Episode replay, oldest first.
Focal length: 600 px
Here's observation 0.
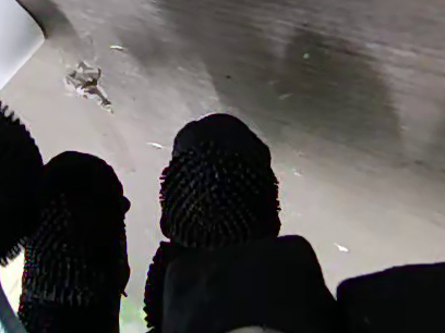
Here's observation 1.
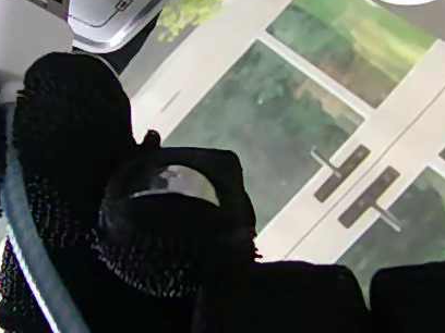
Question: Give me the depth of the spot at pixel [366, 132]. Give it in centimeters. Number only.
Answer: 60.5

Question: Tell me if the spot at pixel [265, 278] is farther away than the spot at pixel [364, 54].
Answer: No

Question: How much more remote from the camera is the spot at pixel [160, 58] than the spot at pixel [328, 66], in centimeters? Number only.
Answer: 16.9

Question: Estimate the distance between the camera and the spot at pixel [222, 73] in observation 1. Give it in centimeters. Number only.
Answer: 75.2

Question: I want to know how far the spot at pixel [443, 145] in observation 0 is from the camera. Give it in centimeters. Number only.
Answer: 9.7

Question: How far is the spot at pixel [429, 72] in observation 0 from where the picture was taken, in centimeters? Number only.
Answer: 8.4

